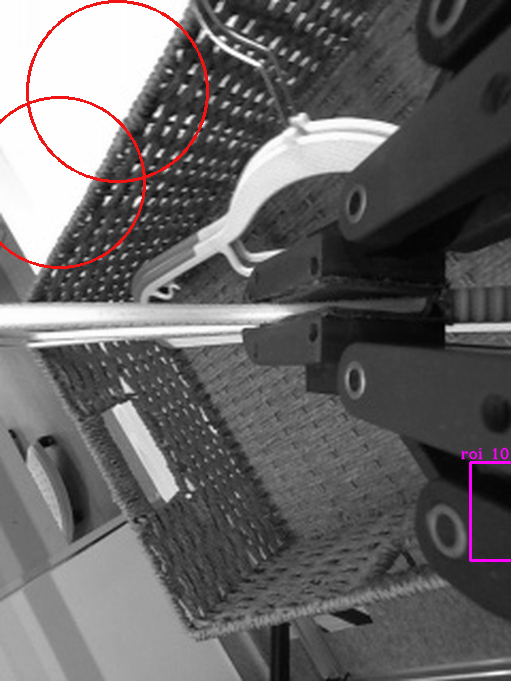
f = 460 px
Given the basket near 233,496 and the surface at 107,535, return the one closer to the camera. basket near 233,496
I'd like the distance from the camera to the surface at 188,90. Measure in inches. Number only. 9.1
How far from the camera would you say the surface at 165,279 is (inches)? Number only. 13.3
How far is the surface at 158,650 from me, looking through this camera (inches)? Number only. 48.3
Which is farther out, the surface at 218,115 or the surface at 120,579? surface at 120,579
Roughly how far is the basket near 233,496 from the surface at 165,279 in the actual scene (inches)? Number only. 7.0
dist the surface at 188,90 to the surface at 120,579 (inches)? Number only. 54.2
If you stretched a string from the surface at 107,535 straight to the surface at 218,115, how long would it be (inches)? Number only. 53.6
